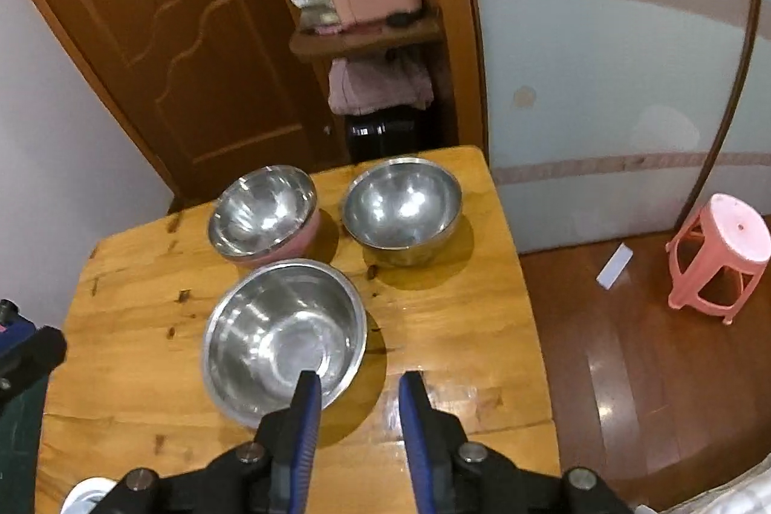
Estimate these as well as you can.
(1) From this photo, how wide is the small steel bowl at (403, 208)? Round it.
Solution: Around 4 in.
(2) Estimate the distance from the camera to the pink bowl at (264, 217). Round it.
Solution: Around 15 in.
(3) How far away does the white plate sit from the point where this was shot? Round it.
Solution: Around 11 in.
